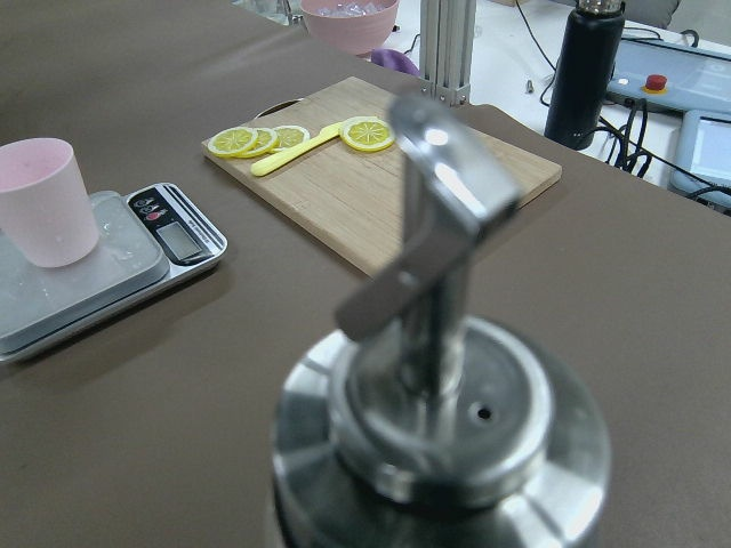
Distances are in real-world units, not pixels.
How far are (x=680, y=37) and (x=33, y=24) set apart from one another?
1.244 metres

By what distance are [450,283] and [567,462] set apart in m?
0.057

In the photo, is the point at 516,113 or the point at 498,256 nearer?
the point at 498,256

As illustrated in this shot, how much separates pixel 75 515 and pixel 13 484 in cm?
5.4

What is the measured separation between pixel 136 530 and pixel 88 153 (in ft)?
1.596

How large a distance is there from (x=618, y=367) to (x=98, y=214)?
45.7 centimetres

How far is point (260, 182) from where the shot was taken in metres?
0.547

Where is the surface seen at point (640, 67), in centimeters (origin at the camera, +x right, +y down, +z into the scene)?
(46.5, -34.8, 89.6)

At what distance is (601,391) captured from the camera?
0.367 metres

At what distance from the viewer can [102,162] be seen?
2.047ft

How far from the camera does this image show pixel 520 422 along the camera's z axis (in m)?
0.124

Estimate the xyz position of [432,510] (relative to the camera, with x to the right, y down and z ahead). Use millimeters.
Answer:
(14, 52, 116)

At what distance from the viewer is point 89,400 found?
1.257 ft

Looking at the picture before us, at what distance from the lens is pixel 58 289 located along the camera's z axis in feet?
1.358

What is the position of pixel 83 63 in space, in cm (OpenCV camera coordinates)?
(-45.9, -34.0, 85.5)

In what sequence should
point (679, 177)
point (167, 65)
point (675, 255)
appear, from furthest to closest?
point (167, 65), point (679, 177), point (675, 255)

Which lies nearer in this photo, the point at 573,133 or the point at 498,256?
the point at 498,256

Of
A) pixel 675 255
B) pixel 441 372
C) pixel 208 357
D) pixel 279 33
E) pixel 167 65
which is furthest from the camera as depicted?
pixel 279 33

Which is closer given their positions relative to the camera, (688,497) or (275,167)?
(688,497)

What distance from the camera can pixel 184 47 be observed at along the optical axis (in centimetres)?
88.1

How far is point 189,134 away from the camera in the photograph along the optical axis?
0.664 metres

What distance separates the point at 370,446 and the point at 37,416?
1.160 ft

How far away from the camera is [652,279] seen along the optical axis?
1.445 ft
